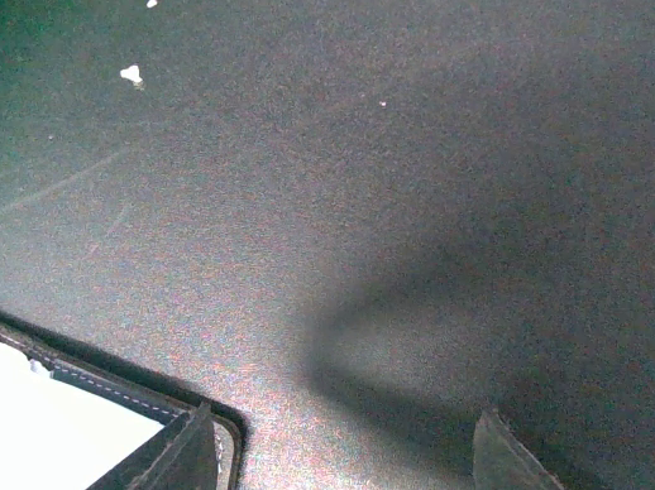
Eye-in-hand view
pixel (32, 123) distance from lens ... 141 mm
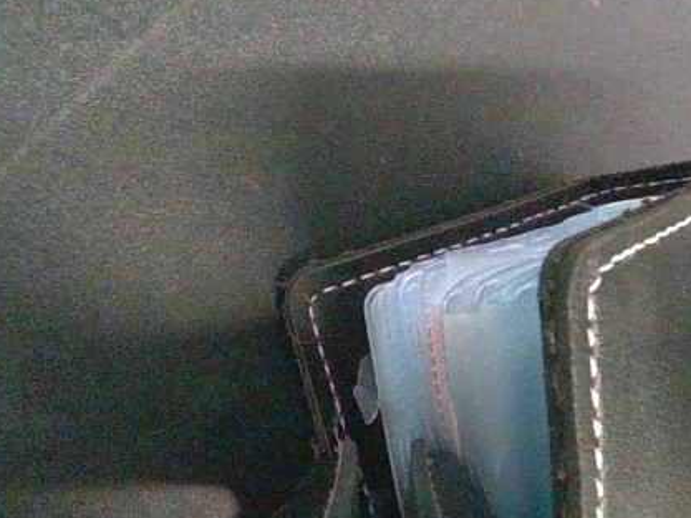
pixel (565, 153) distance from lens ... 114 mm
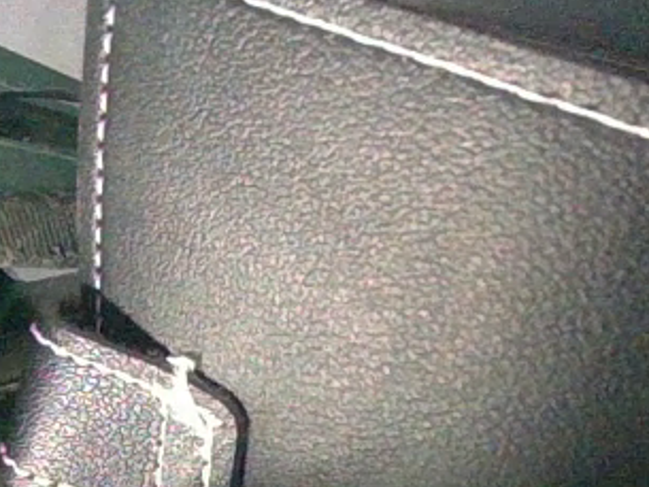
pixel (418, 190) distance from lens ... 67 mm
